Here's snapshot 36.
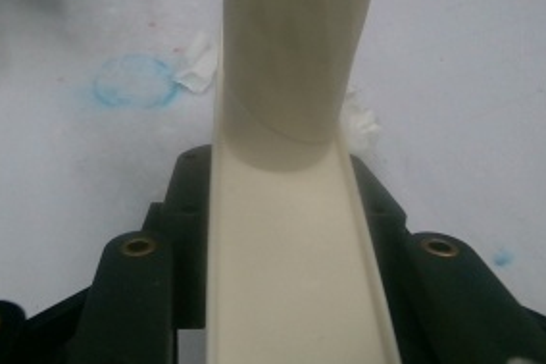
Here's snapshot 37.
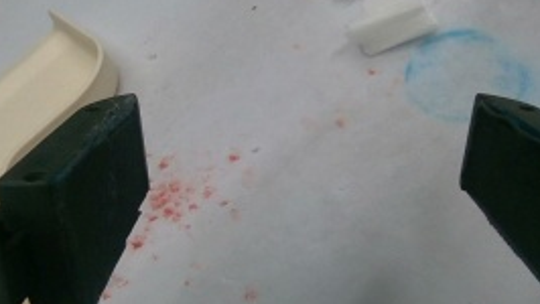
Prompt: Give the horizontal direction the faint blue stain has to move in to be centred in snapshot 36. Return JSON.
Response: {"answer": "right"}

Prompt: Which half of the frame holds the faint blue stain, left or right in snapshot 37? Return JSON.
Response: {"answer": "right"}

